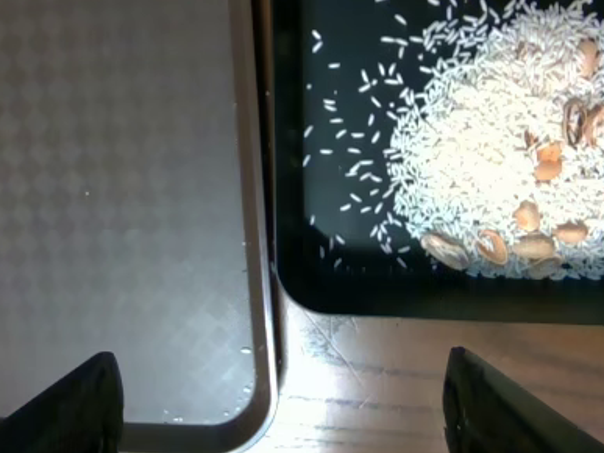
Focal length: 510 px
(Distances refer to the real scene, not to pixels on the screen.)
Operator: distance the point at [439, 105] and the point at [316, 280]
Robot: about 11.1 centimeters
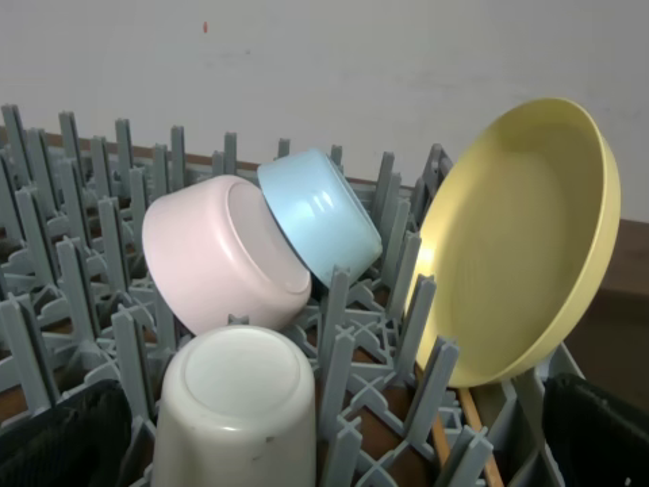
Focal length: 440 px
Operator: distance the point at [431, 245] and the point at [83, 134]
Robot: about 52.6 centimeters
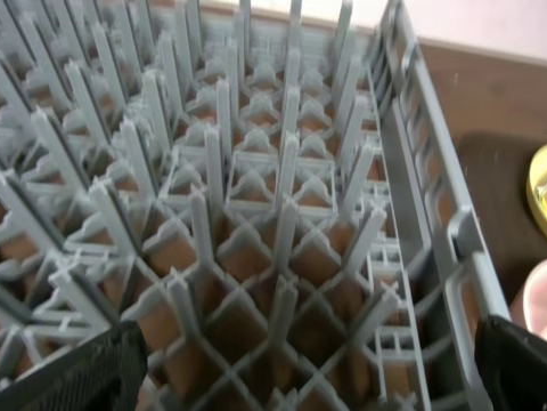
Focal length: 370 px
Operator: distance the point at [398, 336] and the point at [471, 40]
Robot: about 49.0 centimeters
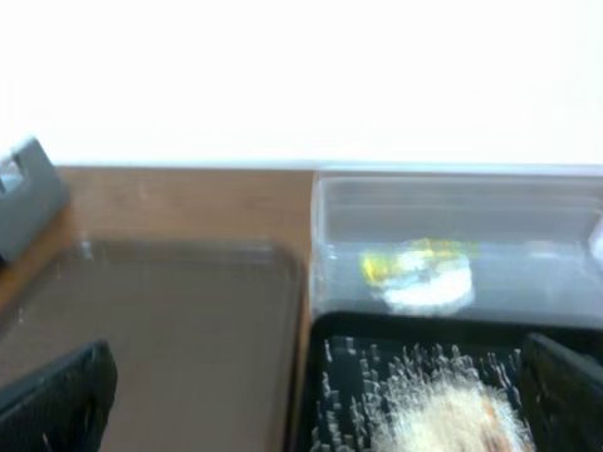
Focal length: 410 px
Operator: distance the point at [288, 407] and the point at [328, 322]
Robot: about 7.9 centimeters
